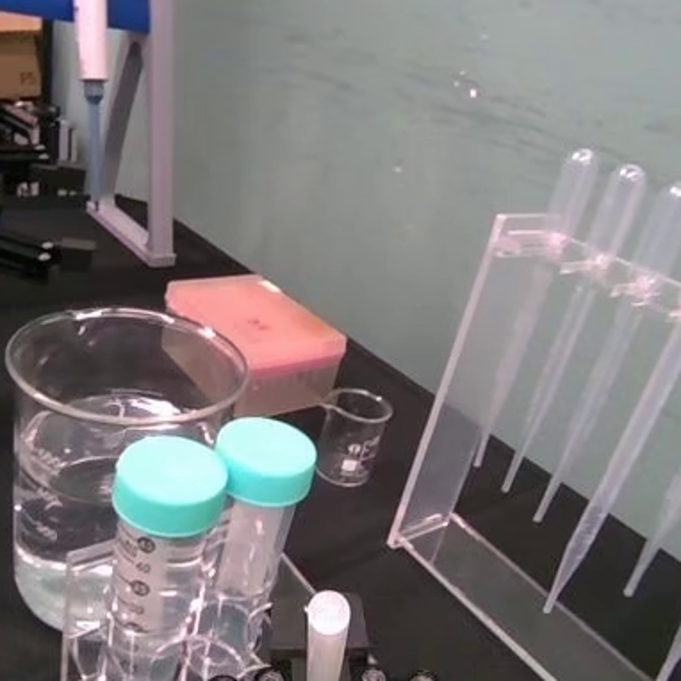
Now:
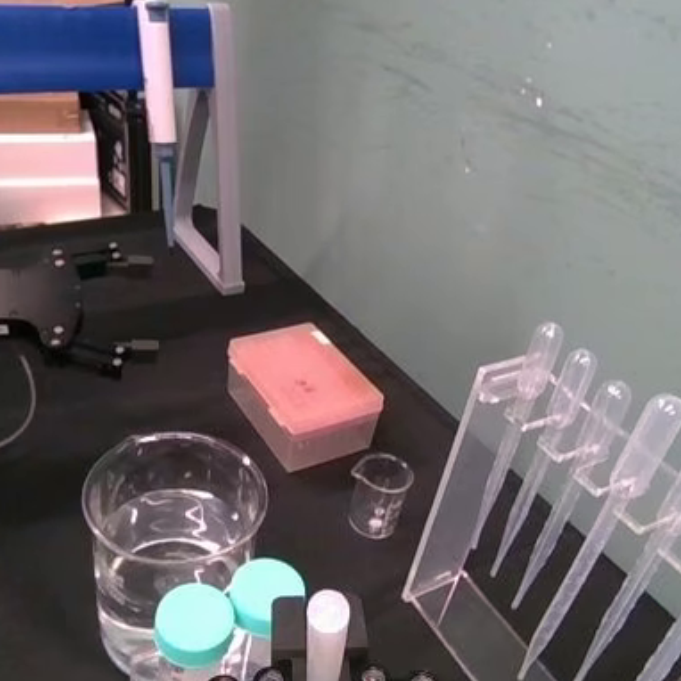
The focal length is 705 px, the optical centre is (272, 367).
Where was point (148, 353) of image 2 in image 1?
[81, 255]
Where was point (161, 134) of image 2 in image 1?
[92, 70]
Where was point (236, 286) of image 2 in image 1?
[166, 257]
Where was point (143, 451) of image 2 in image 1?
[85, 331]
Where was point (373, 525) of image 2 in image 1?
[346, 468]
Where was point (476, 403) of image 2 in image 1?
[494, 261]
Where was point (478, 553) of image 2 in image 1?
[464, 501]
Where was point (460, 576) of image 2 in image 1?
[451, 521]
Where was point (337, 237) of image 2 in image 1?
[260, 255]
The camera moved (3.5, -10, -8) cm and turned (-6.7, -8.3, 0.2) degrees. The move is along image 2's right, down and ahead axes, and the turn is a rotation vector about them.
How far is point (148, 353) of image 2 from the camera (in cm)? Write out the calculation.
Match in image 1: (81, 255)
Lens distortion: small
Corrected for the turn = (81, 255) rotated by (6.7, 8.3, -0.2) degrees = (183, 173)
Disparity in y = 173 - 353 = -180 px
Pixels from centre = 173 - 367 = -194 px
Depth = (focal length * move down - pixels from centre * move ahead) / disparity = (705 * (-10) - (-194) * (-8)) / (-180) = (-7050 - 1552) / (-180) = -8602 / (-180) = 47.8 cm
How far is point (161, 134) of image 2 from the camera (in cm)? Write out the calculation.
Match in image 1: (92, 70)
Lens distortion: small
Corrected for the turn = (92, 70) rotated by (6.7, 8.3, -0.2) degrees = (189, -22)
Disparity in y = -22 - 134 = -156 px
Pixels from centre = -22 - 367 = -389 px
Depth = (focal length * move down - pixels from centre * move ahead) / disparity = (705 * (-10) - (-389) * (-8)) / (-156) = (-7050 - 3112) / (-156) = -10162 / (-156) = 65.1 cm
